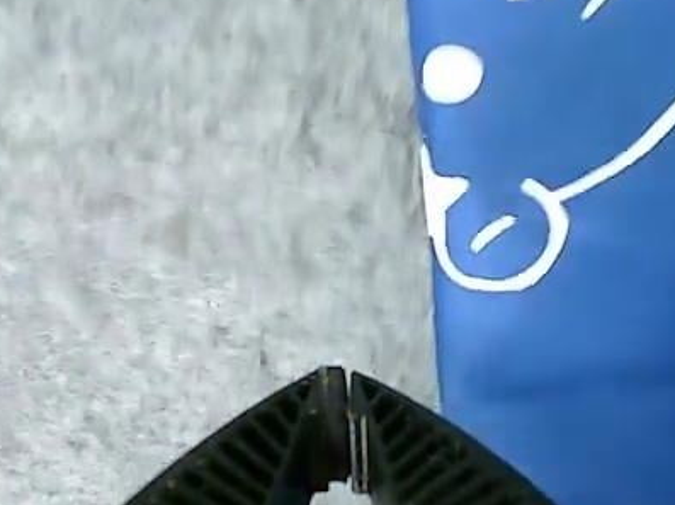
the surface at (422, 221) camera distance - 7.0 in
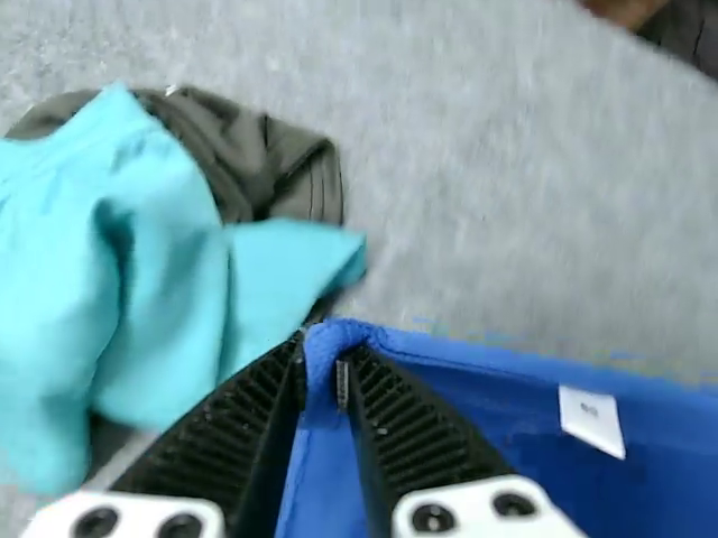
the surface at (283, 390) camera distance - 4.2 in
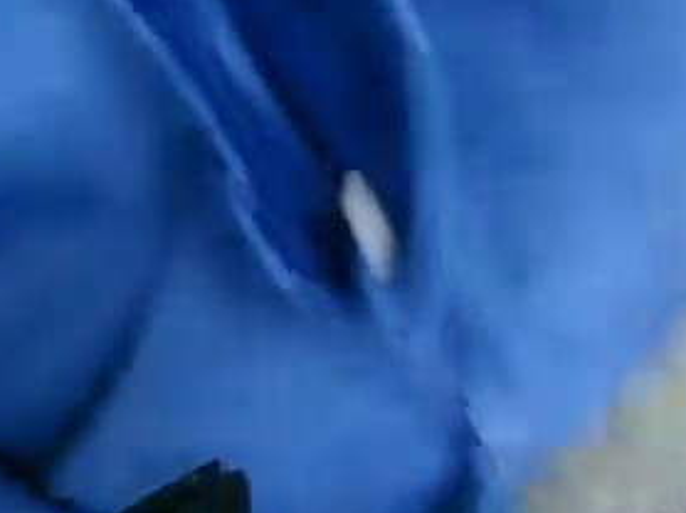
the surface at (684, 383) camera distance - 6.1 in
